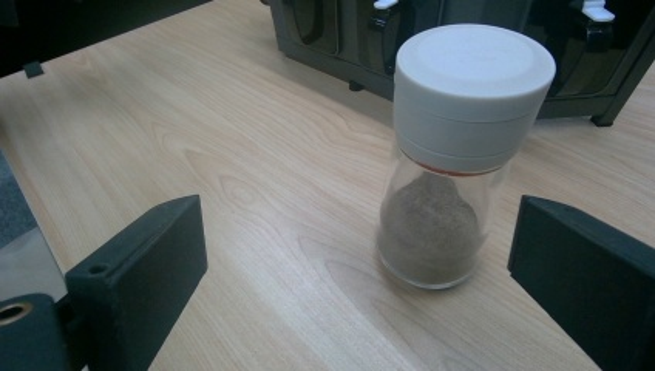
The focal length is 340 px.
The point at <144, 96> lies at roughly 391 mm from the camera.
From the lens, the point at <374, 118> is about 323 mm away.
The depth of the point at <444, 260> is 176 mm.
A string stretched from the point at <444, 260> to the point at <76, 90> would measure 473 mm.
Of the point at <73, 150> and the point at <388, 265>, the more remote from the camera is the point at <73, 150>.
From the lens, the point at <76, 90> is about 418 mm away.
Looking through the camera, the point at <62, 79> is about 442 mm away.
